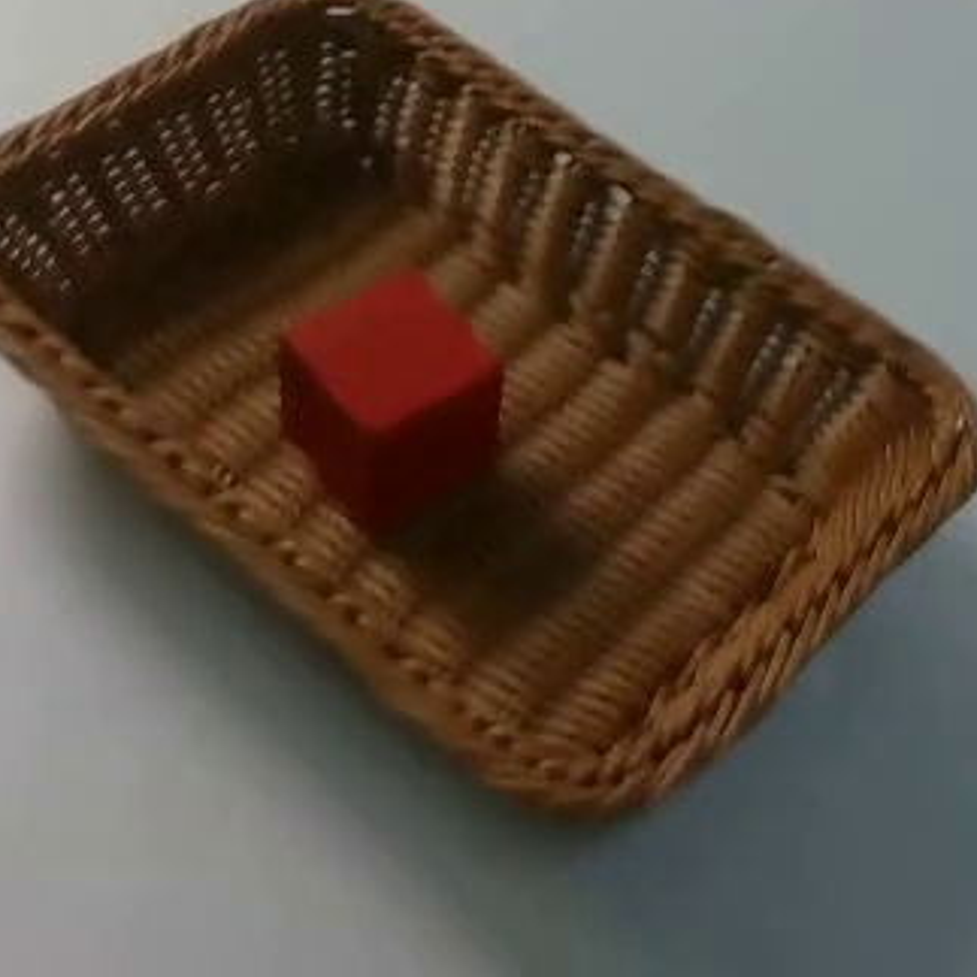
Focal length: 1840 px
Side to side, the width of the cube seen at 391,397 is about 6.7 centimetres.
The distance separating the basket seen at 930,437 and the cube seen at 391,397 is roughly 15.4 centimetres.
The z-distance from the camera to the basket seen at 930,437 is 51.9 centimetres.
